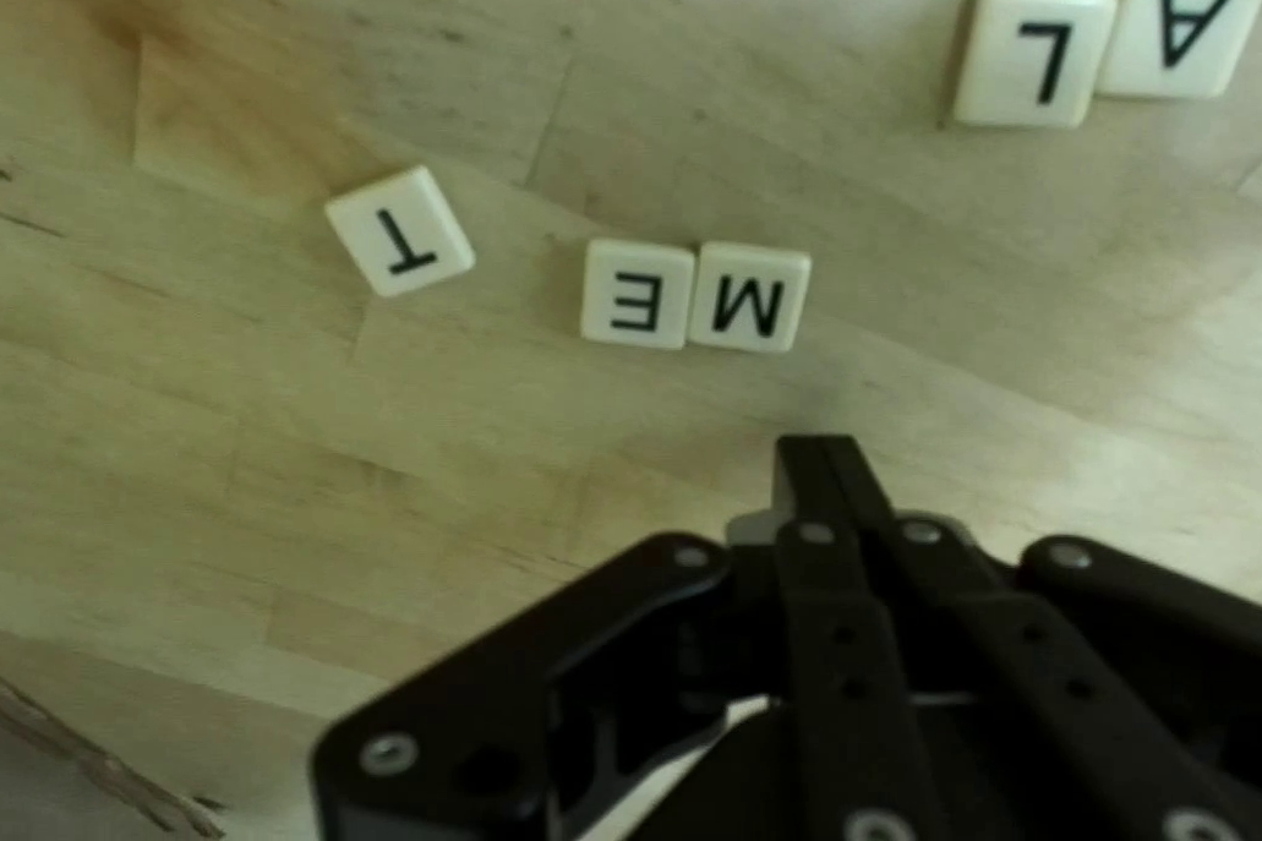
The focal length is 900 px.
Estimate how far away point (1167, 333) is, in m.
0.160
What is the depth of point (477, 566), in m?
0.203
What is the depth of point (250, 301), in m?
0.163
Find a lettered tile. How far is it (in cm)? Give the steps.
Position in the image: (1042, 28)
Edges: (965, 55), (1101, 60)
Size in the image = √((1101 - 965)² + (60 - 55)²) = 136 px
Actual size ≈ 1.9 cm
Depth = focal length · actual size / size in the image = 900 · 1.9 / 136 = 12.6 cm
